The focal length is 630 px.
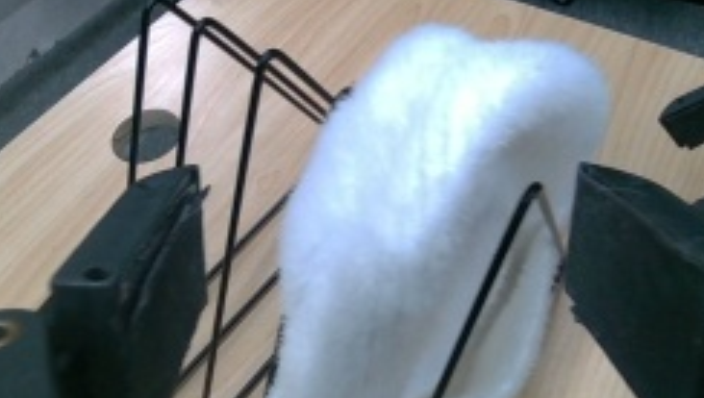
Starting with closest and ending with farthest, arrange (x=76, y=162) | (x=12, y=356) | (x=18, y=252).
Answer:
(x=12, y=356)
(x=18, y=252)
(x=76, y=162)

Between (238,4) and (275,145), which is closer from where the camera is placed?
(275,145)

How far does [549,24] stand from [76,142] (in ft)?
1.158

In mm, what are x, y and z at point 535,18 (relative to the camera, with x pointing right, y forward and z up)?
(137, 471, 136)

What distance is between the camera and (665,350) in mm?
78

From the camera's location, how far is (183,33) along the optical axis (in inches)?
19.27

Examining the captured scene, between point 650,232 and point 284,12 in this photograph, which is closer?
point 650,232

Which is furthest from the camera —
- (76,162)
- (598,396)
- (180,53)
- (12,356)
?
(180,53)

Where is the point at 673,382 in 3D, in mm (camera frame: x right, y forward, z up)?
(38, 77, -22)

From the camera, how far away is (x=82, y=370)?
71 millimetres

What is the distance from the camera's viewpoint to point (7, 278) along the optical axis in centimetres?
36.5

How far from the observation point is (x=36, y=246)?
0.377 metres

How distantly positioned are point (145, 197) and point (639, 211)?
0.222 feet

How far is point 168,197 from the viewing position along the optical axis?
0.089 metres

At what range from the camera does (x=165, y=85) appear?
45.5 centimetres

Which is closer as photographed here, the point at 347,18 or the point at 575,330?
the point at 575,330

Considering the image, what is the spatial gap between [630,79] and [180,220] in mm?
411

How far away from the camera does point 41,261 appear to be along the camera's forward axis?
37.1 centimetres

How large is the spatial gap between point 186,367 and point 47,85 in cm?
119.9

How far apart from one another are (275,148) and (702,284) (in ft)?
1.163

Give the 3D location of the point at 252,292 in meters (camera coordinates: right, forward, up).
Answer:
(-0.056, 0.351, -0.052)

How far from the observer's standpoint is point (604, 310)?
0.091 metres

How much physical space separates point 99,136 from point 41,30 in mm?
1198
